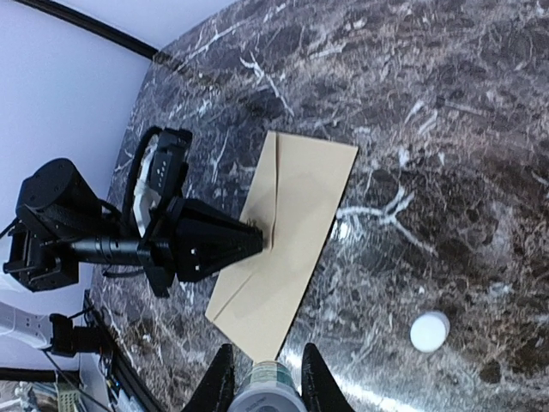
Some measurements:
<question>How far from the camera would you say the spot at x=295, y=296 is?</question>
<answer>24.6 cm from the camera.</answer>
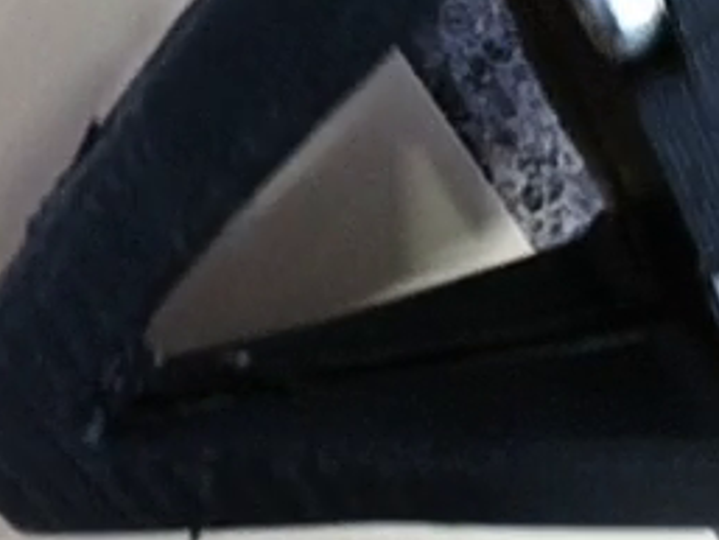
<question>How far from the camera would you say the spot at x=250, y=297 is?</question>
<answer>10.2 cm from the camera.</answer>
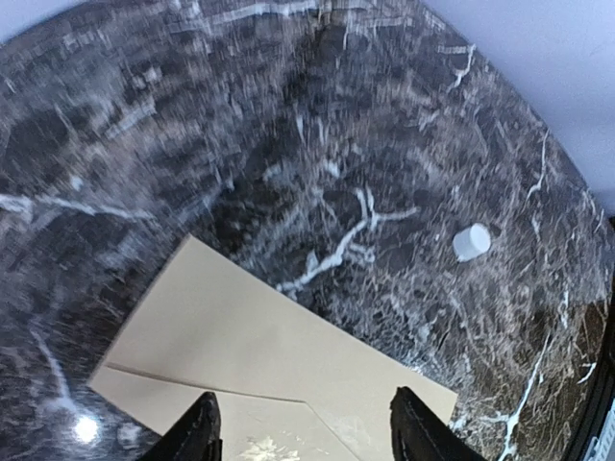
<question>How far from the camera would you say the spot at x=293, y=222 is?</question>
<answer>21.8 cm from the camera.</answer>
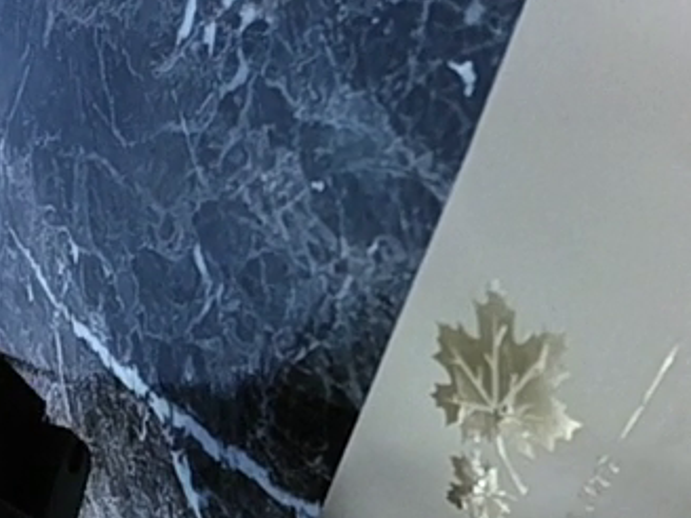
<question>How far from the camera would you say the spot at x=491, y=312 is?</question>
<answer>8.9 cm from the camera.</answer>
